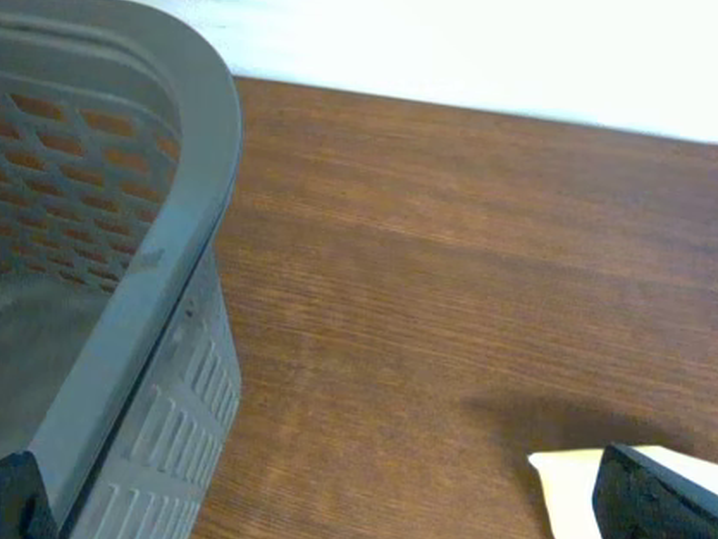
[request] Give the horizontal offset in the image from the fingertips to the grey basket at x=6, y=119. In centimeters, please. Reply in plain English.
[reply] Just about 15 cm to the left.
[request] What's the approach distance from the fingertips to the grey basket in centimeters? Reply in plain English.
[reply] Looks like 20 cm.
